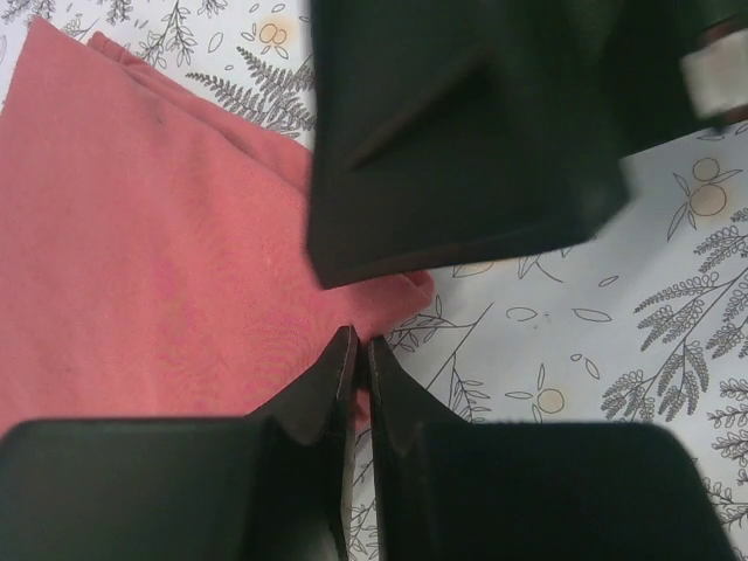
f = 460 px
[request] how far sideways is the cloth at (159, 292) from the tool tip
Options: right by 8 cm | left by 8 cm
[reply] left by 8 cm
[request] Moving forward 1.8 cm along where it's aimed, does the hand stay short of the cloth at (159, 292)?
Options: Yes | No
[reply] Yes
